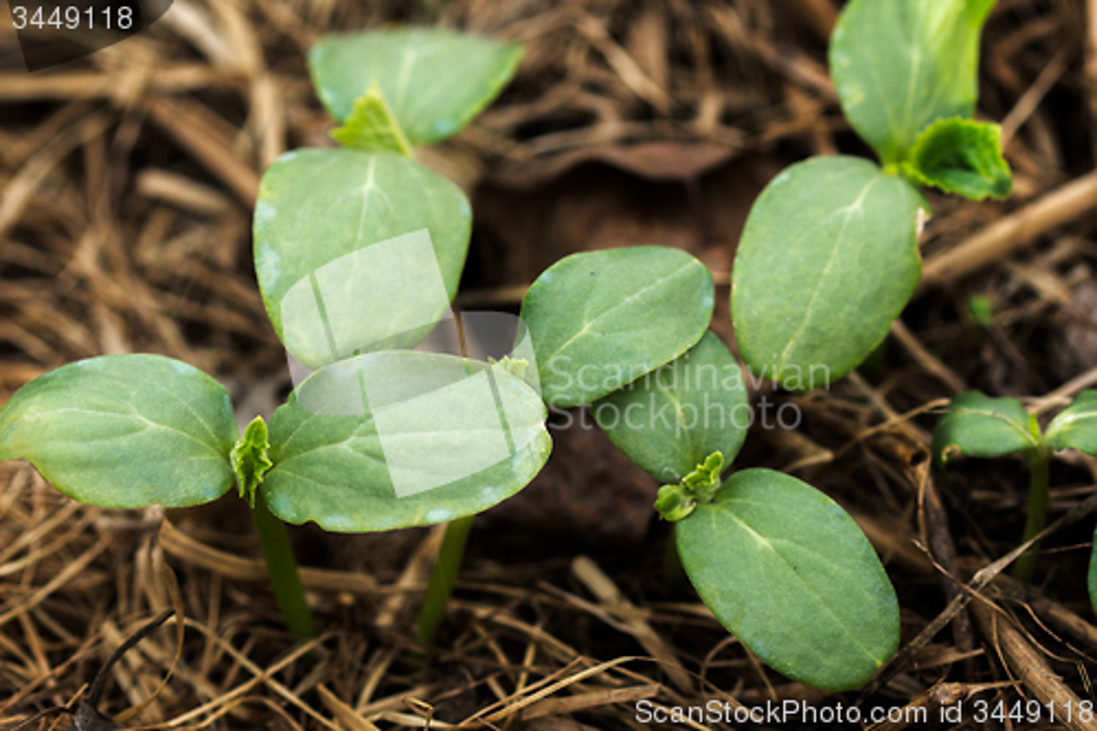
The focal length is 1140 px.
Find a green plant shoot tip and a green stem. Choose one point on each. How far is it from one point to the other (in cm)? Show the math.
Green plant shoot tip: pixel (251, 459), depth ≈ 16.1 cm
Green stem: pixel (281, 569), depth ≈ 17.7 cm
Offset across the image ≈ 1.8 cm
Depth offset = 17.7 - 16.1 = 1.6 cm
Total distance = √(offset across the image² + depth offset²) = √(1.8² + 1.6²) = 2.4 cm
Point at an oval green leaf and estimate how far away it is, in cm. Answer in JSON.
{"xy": [402, 442], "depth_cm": 16.0}
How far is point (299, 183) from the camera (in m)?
0.185
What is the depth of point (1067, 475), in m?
0.198
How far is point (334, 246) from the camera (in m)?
0.177
